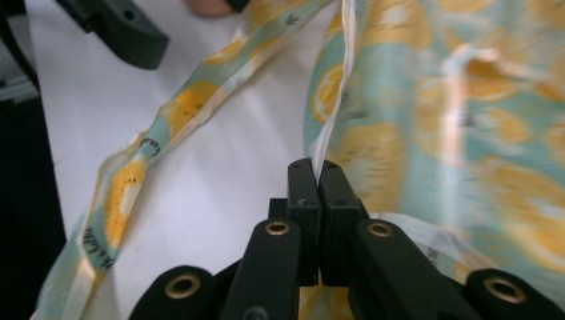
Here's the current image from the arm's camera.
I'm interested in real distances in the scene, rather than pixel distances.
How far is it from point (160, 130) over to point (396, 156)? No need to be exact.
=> 13 centimeters.
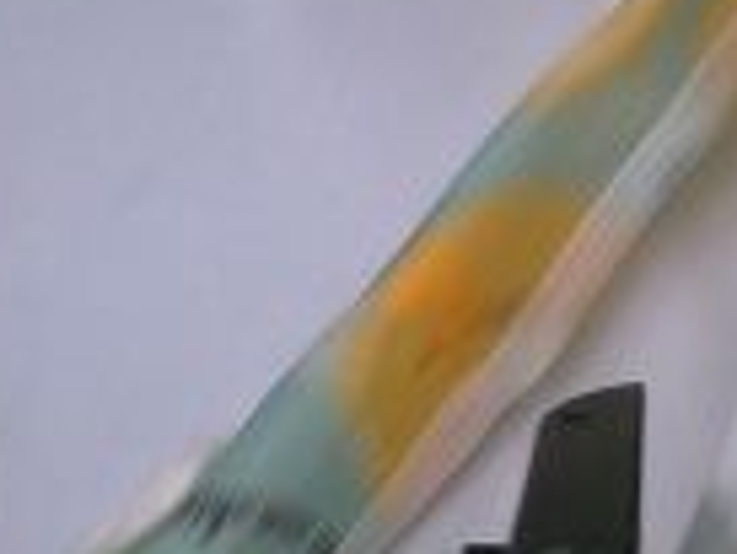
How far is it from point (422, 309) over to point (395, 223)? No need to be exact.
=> 3 centimeters.
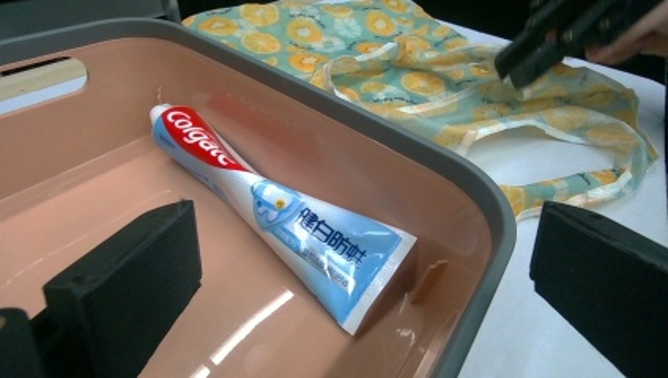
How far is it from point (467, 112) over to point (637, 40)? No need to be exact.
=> 14 centimeters.
